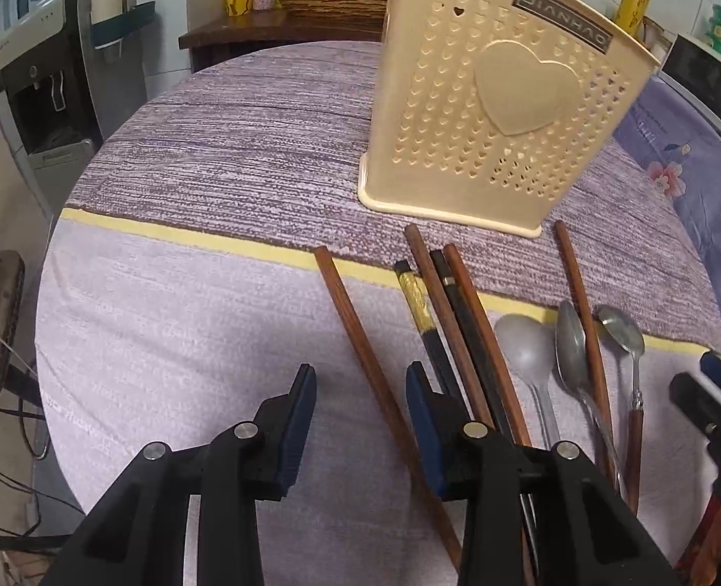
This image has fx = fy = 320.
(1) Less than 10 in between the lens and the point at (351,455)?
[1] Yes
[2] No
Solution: 1
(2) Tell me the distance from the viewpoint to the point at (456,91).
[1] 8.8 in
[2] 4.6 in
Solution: 2
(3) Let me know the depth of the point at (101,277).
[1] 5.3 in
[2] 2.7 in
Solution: 1
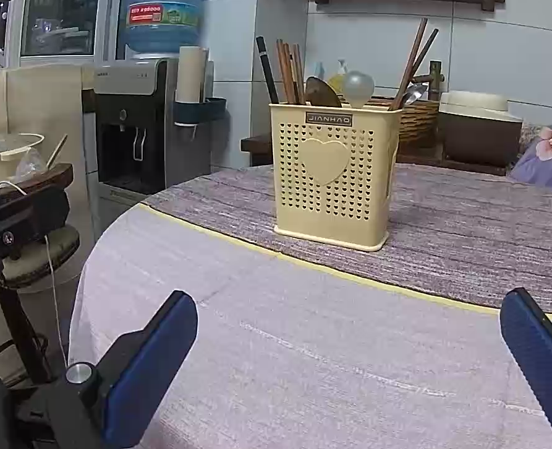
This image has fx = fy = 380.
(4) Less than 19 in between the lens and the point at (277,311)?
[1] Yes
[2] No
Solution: 1
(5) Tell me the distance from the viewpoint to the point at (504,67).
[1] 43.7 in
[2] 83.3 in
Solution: 1
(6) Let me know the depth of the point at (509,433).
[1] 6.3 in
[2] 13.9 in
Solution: 1
